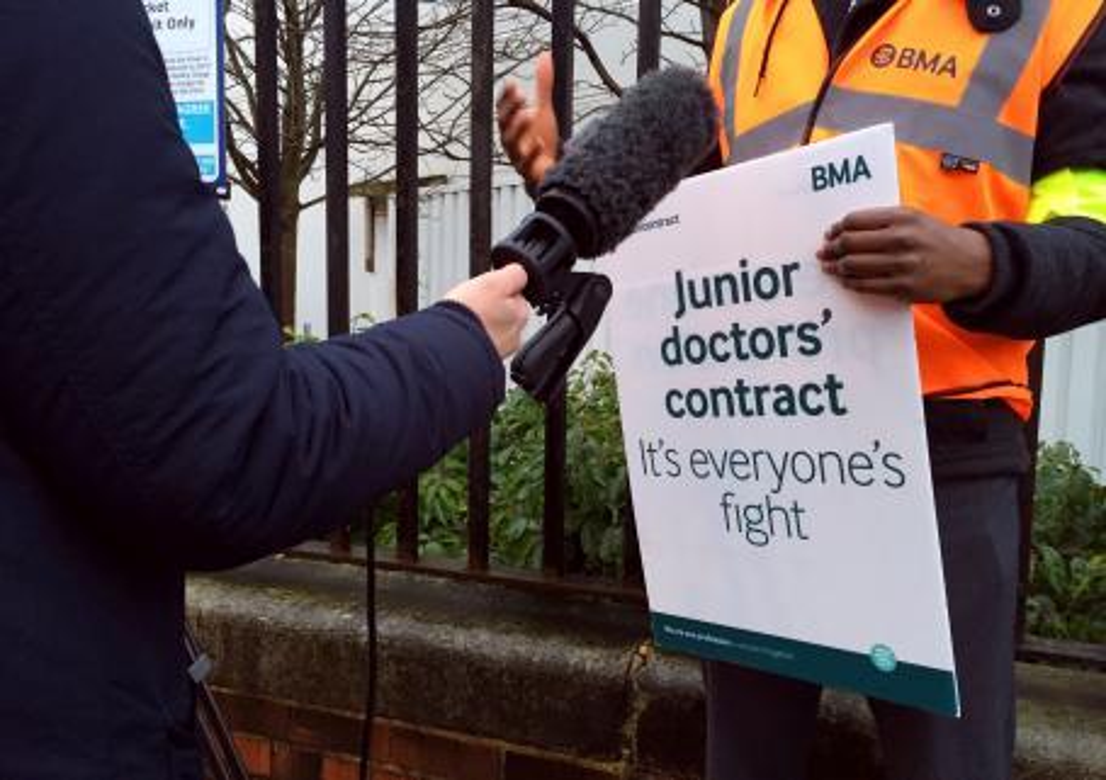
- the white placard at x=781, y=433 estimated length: 0.58 meters
